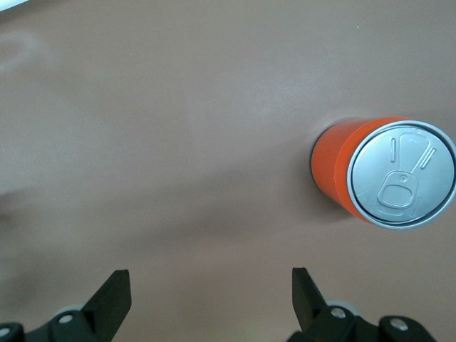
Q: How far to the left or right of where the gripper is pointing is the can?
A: right 24.9 cm
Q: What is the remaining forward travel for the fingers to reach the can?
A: 25.1 cm
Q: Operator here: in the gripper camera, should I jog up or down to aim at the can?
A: up
